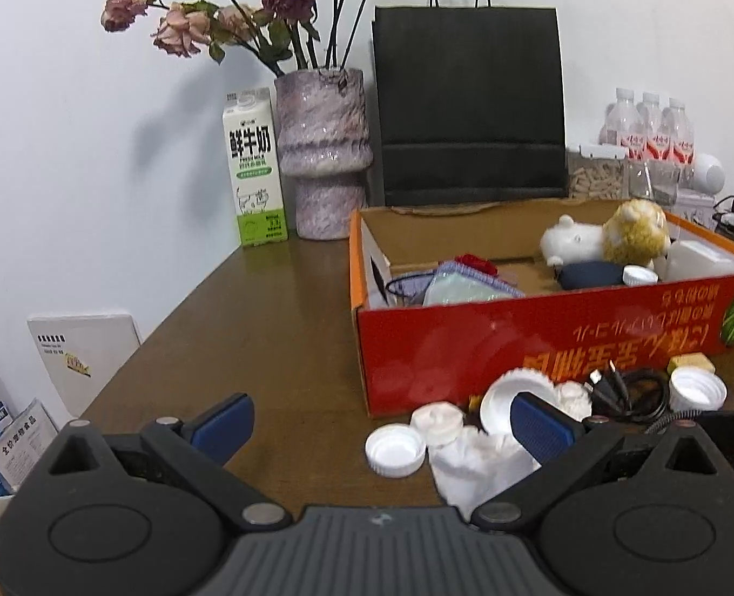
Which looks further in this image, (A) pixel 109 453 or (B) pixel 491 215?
(B) pixel 491 215

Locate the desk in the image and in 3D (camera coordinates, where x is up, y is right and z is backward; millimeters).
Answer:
(256, 313), at (-15, -107, -379)

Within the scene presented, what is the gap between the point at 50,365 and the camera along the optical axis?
0.893 meters

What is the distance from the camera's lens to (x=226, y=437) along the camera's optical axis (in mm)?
125

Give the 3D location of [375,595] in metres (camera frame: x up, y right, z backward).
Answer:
(-0.038, 0.001, -0.042)

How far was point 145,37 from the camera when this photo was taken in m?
0.555

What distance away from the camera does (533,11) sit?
1.351ft

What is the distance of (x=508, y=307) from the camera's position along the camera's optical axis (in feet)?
0.643

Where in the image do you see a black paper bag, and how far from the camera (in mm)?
(467, 108), 490 mm

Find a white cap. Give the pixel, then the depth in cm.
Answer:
(395, 449), 19.4 cm

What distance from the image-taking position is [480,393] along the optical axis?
22.0cm

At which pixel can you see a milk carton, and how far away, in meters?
[254,167], 0.555 meters

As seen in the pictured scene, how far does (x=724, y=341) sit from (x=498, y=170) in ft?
1.241

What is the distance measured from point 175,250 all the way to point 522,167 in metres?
0.640

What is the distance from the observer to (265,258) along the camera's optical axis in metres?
0.537

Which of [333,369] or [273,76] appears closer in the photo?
[333,369]

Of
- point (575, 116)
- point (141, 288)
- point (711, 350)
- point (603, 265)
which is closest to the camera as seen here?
point (711, 350)

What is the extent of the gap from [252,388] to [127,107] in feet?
2.198

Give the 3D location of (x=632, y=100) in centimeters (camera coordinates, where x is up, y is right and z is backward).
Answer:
(33.2, 43.9, -50.6)

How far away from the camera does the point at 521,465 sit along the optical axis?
0.518 ft

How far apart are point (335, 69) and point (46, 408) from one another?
1.330m
